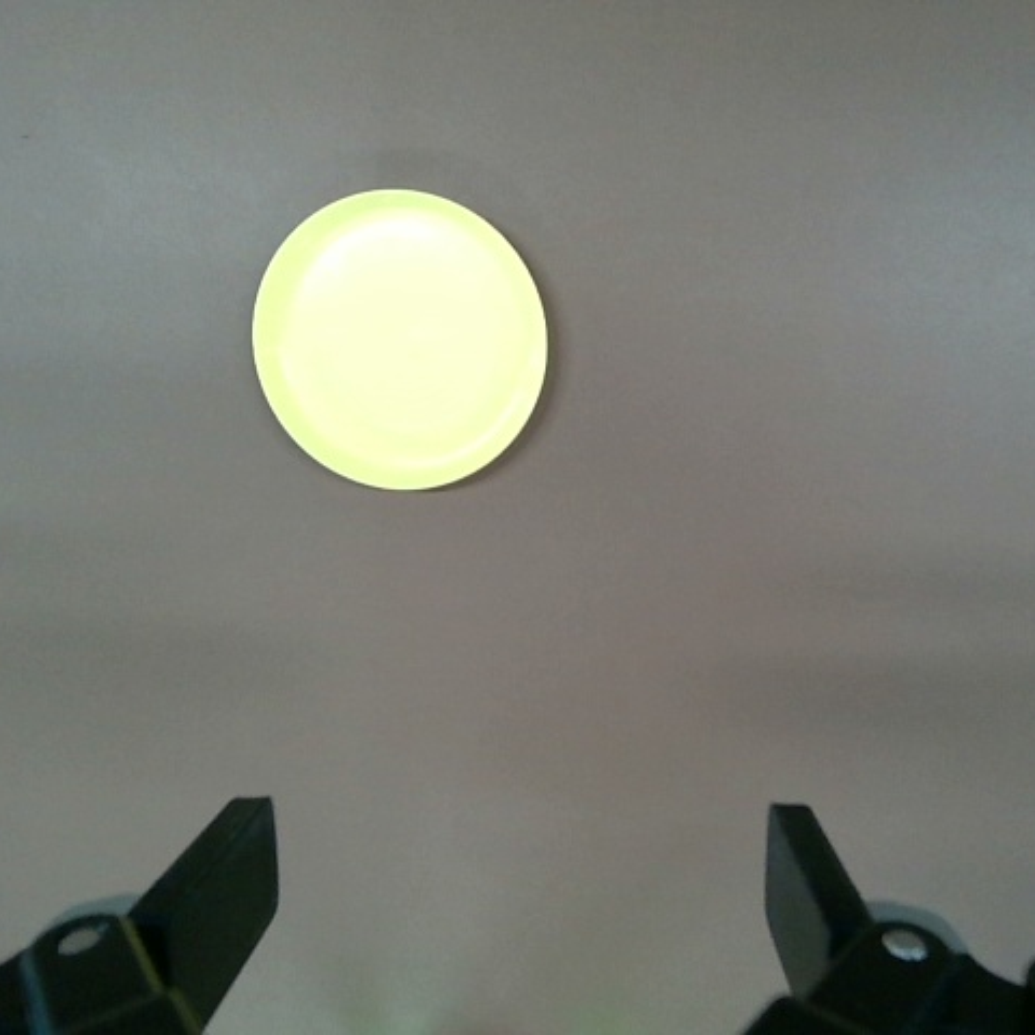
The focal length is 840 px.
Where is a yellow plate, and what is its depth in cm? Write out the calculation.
Location: (399, 322)
Edges: (399, 190), (399, 488)
Size in pixels = 488 - 190 = 298 px
True size ≈ 18.4 cm
Depth = focal length · true size / size in pixels = 840 · 18.4 / 298 = 51.9 cm
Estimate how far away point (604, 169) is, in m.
0.52
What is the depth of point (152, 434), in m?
0.55
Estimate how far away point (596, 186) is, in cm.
51.8
